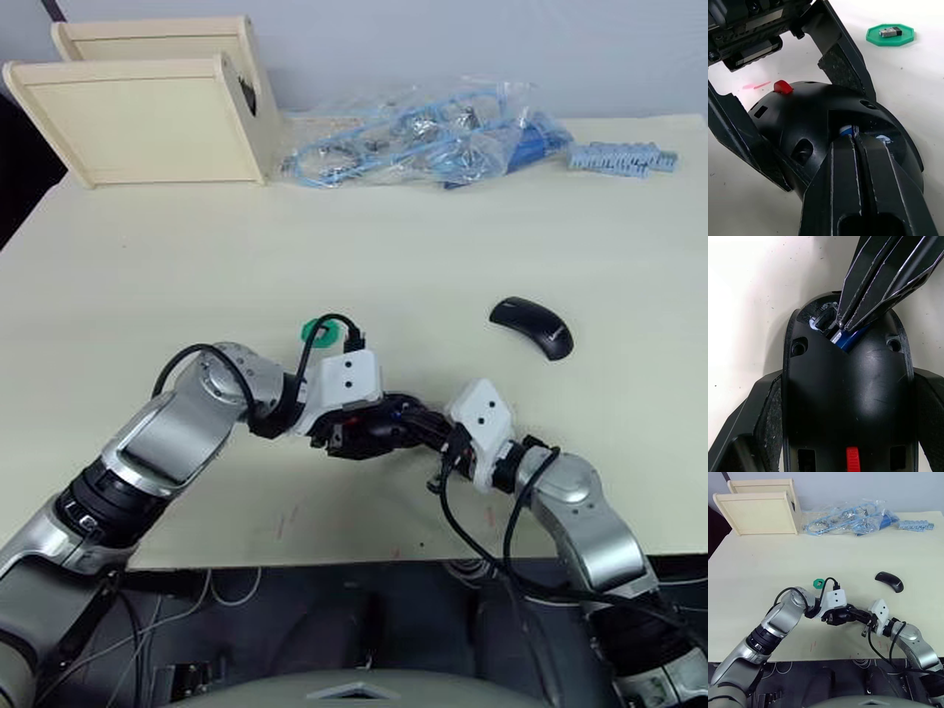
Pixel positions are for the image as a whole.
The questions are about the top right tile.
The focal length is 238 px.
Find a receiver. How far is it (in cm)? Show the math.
Pixel: (891, 32)
Edges: (880, 33), (900, 30)
Size in the image = sqrt((900 - 880)^2 + (33 - 30)^2) = 20 px
Physical size: about 2.0 cm
Distance from the camera = focal length * physical size / size in the image = 238 * 2.0 / 20 = 23.8 cm
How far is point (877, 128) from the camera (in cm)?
10.9
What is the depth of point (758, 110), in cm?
12.9
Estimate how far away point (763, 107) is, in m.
0.129
